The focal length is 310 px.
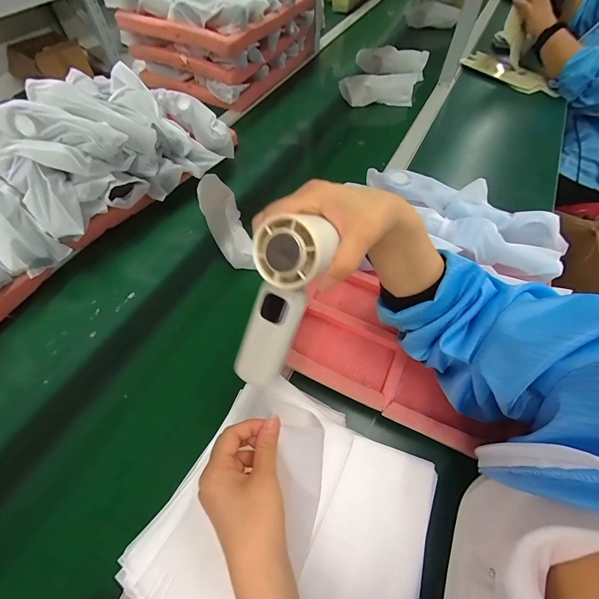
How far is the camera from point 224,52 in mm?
685

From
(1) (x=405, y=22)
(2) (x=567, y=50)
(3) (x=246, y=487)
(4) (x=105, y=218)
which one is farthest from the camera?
(1) (x=405, y=22)

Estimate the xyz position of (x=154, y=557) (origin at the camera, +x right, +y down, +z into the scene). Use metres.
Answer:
(-0.140, 0.249, 0.300)

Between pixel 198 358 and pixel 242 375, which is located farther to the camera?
pixel 198 358

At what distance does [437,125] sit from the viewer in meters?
0.922

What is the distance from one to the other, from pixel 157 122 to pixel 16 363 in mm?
491

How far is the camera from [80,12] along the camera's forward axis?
6.229ft

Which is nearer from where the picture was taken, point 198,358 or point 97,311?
point 97,311

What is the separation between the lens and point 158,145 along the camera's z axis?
594 millimetres

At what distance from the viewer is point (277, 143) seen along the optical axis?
100.6 cm

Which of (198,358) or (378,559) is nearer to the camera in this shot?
(378,559)

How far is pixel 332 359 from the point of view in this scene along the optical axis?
42.7 cm

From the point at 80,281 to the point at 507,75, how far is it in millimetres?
1268

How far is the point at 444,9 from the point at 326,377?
55.20 inches

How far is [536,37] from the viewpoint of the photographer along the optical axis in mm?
984

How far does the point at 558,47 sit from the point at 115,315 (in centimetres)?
132.0

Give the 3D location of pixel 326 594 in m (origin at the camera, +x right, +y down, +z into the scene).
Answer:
(0.027, 0.292, 0.307)

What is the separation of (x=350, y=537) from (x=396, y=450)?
10.4 cm

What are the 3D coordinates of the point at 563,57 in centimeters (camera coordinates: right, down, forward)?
(77.0, -70.6, 90.5)

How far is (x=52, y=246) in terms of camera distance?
1.620 ft

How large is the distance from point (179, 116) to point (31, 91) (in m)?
0.250

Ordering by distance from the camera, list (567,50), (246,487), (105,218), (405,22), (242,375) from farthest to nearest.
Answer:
1. (405,22)
2. (567,50)
3. (105,218)
4. (242,375)
5. (246,487)

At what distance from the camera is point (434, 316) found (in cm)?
33.8
